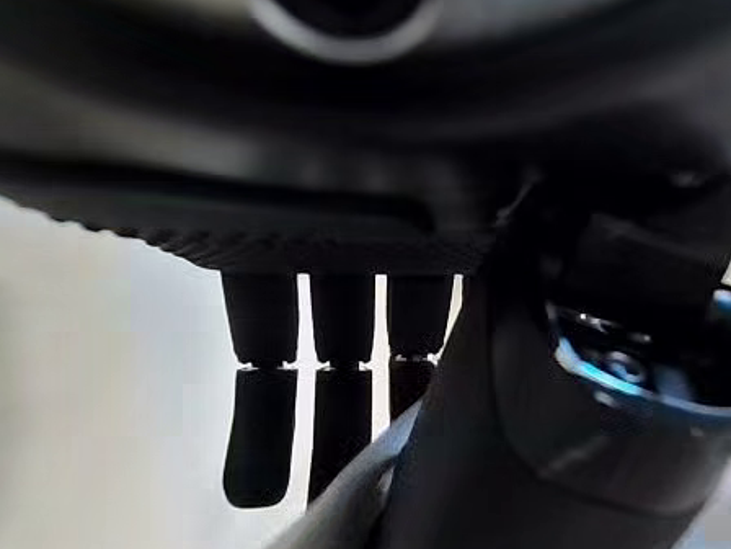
In three-dimensional space, how far apart are the point at (596, 334) and the point at (327, 8) in cm? Digits only.
5.0
The point at (327, 8) or the point at (186, 241): which one is nearer the camera?
point at (327, 8)
Tell me the distance from the viewpoint to the point at (596, 334). Give it in cm. Digits only.
6.4
